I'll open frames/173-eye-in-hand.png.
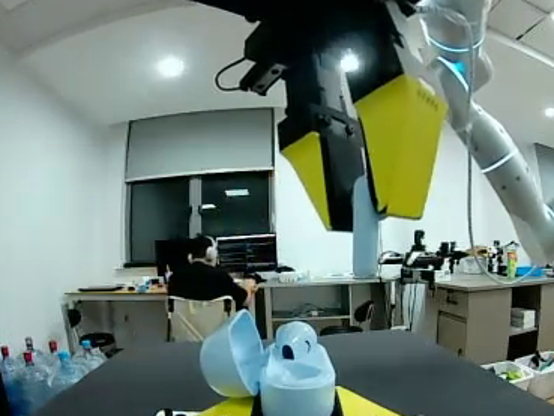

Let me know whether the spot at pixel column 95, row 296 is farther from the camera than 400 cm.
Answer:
no
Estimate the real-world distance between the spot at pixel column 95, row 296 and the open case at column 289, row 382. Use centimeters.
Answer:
260 cm
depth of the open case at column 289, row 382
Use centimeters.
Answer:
8 cm
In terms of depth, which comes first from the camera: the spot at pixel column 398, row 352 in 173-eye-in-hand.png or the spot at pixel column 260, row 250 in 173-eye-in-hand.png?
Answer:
the spot at pixel column 398, row 352 in 173-eye-in-hand.png
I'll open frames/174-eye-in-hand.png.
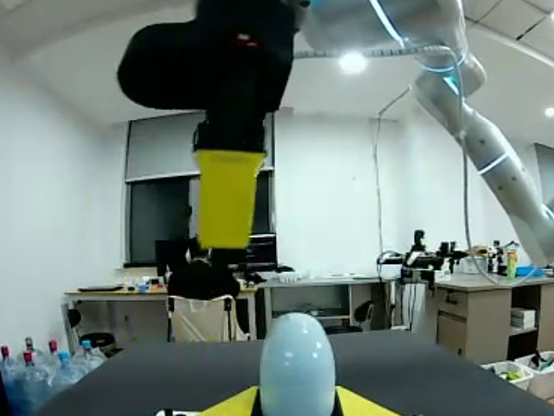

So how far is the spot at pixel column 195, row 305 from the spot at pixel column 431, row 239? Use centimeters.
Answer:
234 cm
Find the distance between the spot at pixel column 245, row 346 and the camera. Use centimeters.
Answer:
64 cm
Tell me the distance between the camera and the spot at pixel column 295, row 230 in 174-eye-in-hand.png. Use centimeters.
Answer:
295 cm
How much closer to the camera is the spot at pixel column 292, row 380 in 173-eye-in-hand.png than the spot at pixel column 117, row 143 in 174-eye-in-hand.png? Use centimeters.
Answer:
308 cm
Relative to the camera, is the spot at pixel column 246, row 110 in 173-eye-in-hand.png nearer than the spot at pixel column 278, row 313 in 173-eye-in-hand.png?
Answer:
no
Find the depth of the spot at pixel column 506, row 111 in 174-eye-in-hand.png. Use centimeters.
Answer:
257 cm
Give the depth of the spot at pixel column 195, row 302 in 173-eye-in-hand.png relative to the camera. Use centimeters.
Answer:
172 cm
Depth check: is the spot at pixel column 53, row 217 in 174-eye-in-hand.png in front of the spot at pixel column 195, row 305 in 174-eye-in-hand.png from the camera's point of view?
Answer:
no
